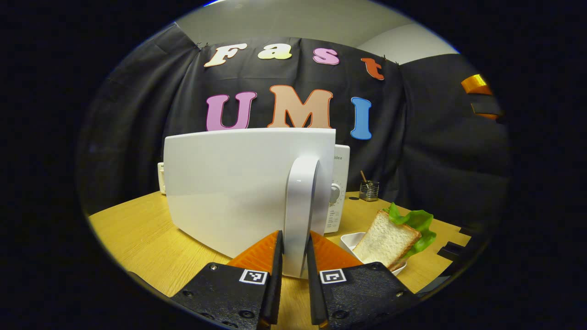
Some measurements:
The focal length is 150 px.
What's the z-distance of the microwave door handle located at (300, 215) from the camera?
0.106 metres
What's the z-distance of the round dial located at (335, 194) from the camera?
0.294 metres
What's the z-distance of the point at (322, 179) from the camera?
0.133 metres
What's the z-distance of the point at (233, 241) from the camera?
0.157 metres
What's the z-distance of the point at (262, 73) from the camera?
0.673 metres
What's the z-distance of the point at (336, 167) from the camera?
0.293 metres
